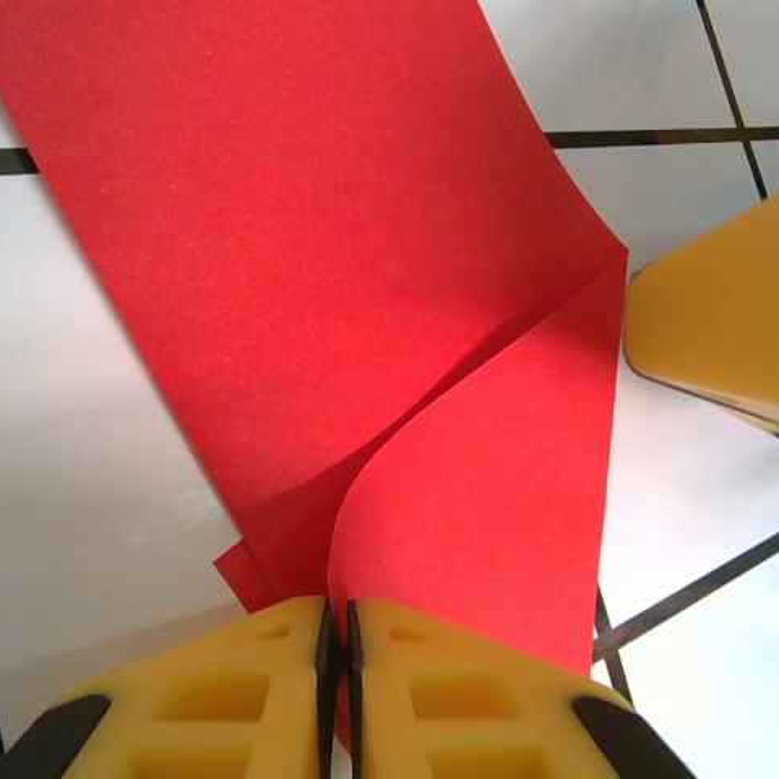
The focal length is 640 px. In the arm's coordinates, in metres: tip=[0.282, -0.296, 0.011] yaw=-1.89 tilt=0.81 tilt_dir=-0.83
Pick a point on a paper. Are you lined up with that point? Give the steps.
Paper: at (302, 276)
Spot straight below the gripper: (328, 623)
Error right in the picture: about -0.006 m
Error up in the picture: about 0.054 m
Picture right, in the arm's axes = (cos(yaw), sin(yaw)) = (cos(-1.89), sin(-1.89)) = (-0.314, -0.949)
Picture up, in the arm's axes = (-sin(yaw), cos(yaw)) = (0.949, -0.314)
Move = error right * picture right + error up * picture up = -0.006 * (-0.314, -0.949) + 0.054 * (0.949, -0.314) = (0.053, -0.011) m
Goal = tip + move = (0.282, -0.296) + (0.053, -0.011) = (0.335, -0.307) m
Distance to move = sqrt(0.053^2 + (-0.011)^2) = 0.054 m
Lined up (within 0.02 m)? 0.054 >= 0.02, so no
